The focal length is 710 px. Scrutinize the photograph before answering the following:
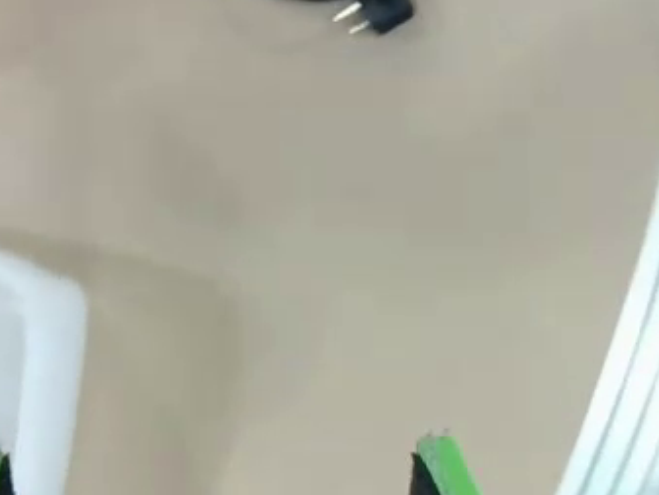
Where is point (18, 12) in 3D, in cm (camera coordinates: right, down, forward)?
(-22.6, -17.9, 47.5)

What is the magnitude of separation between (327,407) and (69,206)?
0.228m

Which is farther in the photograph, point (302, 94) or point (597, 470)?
point (597, 470)

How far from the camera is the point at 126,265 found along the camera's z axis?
0.474m

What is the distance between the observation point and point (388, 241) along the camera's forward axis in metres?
0.460

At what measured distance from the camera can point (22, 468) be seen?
37.1 cm

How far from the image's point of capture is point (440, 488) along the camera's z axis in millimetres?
121

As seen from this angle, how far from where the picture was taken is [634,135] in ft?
1.464

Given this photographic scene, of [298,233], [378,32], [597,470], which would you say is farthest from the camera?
[597,470]

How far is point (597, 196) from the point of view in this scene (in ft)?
1.475

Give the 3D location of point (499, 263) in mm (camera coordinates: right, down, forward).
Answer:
(111, 9, 456)

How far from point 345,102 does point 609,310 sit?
22.2cm

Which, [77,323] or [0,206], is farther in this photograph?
[0,206]

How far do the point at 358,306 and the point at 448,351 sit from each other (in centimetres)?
6.6

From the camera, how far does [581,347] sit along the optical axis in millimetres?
454

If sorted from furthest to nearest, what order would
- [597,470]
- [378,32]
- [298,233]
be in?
[597,470] → [298,233] → [378,32]

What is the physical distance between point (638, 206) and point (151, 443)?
1.224 feet

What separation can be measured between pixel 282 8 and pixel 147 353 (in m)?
0.253

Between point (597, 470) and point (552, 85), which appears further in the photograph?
point (597, 470)

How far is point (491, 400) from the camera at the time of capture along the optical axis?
459mm

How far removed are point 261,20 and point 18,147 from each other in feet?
0.648

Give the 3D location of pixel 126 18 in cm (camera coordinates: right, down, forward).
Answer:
(-13.9, -16.3, 46.9)

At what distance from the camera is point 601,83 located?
0.447 m
